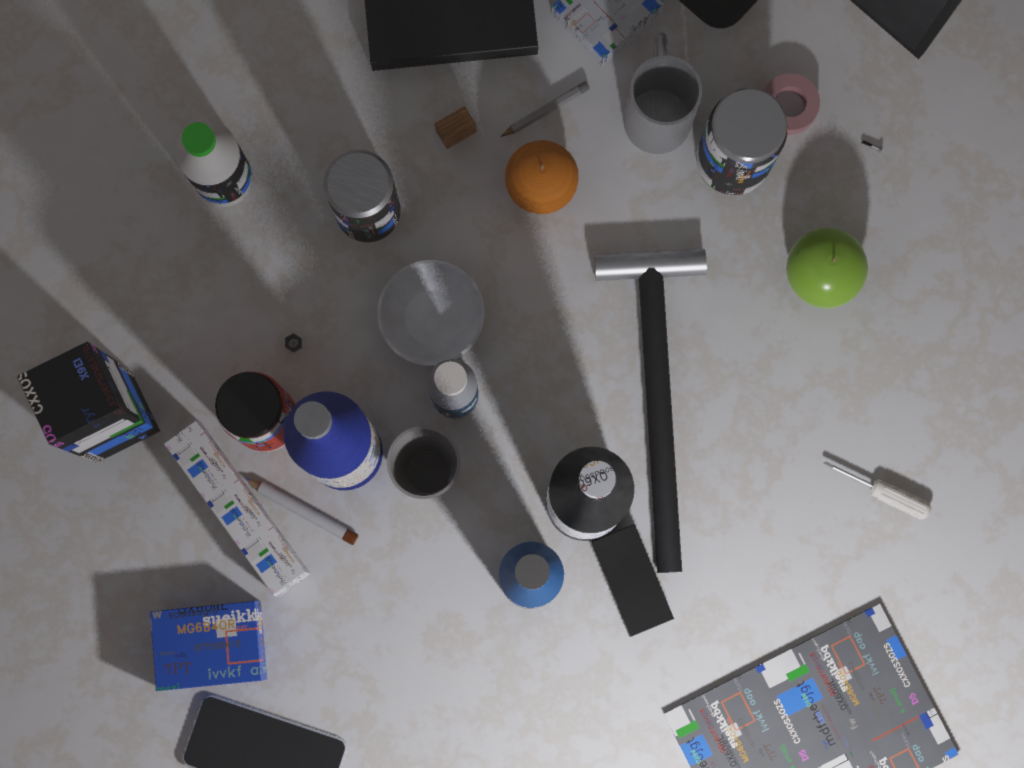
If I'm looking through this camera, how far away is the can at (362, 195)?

approximately 1.76m

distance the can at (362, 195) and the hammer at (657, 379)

approximately 0.34m

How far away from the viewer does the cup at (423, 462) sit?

approximately 1.84m

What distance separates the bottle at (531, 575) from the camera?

approximately 1.60m

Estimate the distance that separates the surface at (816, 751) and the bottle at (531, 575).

approximately 0.39m

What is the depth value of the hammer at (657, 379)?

approximately 1.83m

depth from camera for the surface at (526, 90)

approximately 1.90m

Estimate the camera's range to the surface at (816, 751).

approximately 1.80m

